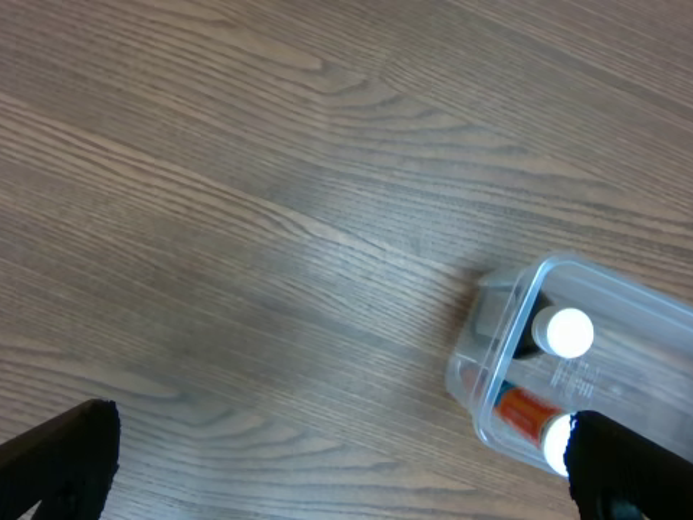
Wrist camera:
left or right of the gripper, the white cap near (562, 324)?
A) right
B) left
A

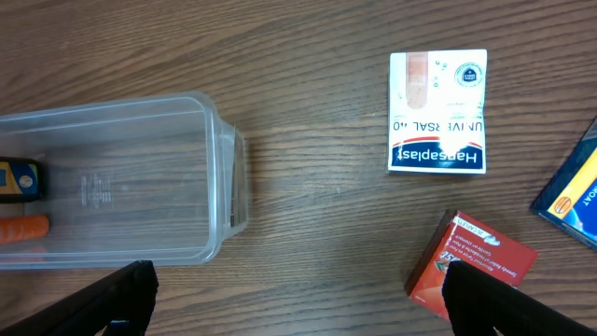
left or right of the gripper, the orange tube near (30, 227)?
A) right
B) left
B

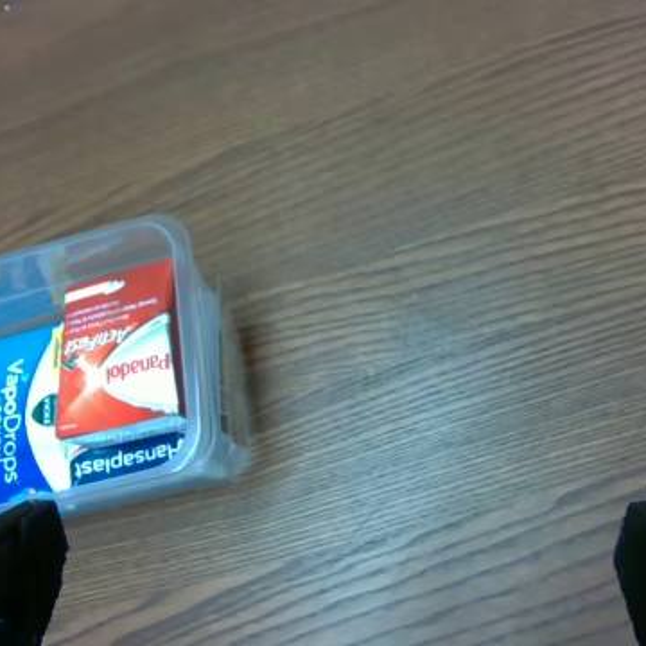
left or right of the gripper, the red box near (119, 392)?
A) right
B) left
B

